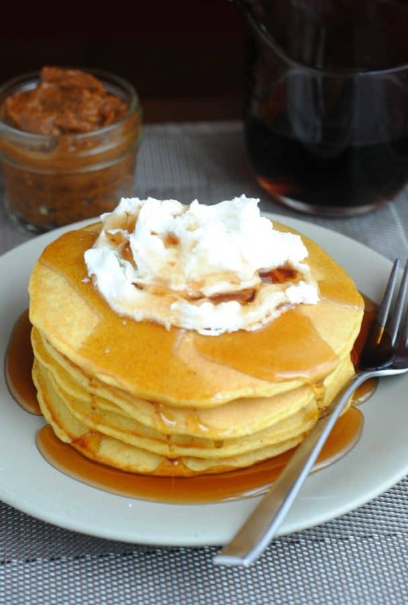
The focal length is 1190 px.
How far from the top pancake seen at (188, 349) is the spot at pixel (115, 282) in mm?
38
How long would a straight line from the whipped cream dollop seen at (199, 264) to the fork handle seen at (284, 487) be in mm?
84
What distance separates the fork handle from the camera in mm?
393
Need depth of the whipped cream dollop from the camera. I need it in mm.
421
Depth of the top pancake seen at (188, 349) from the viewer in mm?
406
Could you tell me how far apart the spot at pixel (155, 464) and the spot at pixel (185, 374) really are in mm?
37
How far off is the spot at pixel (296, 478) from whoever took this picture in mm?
394
